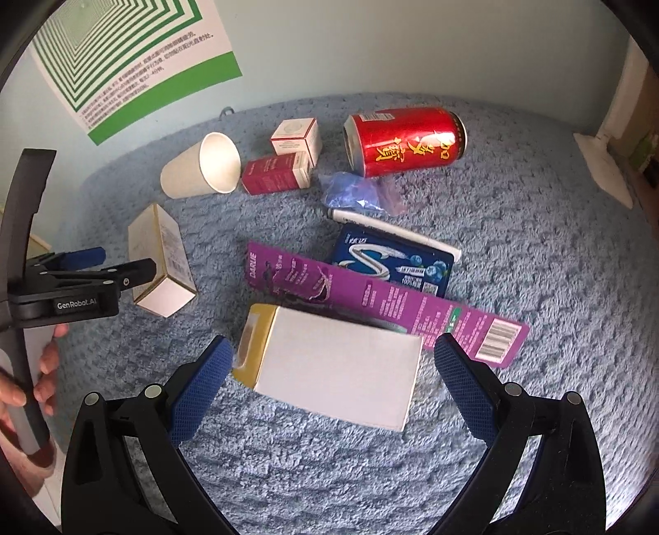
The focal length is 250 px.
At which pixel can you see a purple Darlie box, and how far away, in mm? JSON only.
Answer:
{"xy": [370, 300], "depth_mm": 175}

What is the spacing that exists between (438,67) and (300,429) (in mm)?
464

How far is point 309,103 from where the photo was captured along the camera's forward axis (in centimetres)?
32.9

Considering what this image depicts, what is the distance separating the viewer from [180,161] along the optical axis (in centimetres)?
22.9

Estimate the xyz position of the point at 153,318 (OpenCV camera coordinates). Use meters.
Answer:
(-0.190, 0.053, 0.216)

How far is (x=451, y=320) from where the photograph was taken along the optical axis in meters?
0.157

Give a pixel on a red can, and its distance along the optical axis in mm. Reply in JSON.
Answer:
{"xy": [406, 139], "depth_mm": 191}

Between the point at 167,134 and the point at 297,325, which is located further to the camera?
the point at 167,134

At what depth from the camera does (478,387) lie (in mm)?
70

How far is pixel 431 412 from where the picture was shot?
0.490 feet

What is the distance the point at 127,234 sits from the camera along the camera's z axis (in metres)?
0.283

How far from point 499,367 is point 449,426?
2.30 inches

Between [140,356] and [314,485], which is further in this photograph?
[140,356]

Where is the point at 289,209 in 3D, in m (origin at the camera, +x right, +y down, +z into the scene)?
(-0.043, -0.059, 0.243)

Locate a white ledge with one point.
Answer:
(606,168)

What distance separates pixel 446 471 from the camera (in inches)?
4.96

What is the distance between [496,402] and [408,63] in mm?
403

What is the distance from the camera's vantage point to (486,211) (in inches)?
8.13

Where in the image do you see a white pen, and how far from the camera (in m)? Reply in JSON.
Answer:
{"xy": [391, 230], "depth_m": 0.204}

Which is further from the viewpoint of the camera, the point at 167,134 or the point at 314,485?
the point at 167,134

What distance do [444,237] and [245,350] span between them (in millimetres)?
183

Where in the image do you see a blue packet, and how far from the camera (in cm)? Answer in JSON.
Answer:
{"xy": [395, 263], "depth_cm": 18.1}
